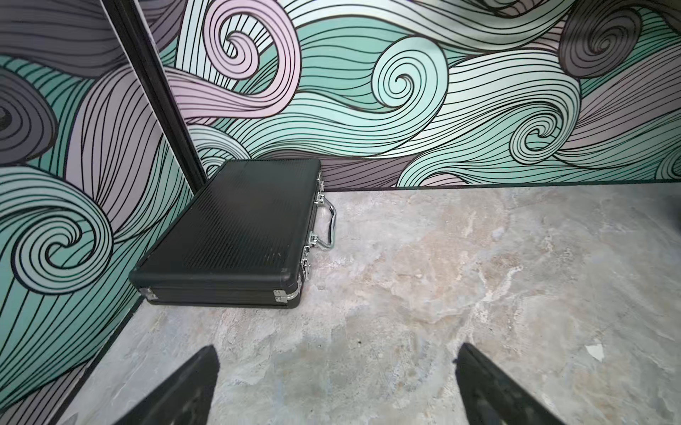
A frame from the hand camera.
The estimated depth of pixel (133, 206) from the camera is 15.3 in.
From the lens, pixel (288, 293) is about 11.5 in away.
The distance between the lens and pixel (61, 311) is 11.4 in.
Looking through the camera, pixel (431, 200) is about 18.6 in away.
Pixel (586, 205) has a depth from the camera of 17.1 in.
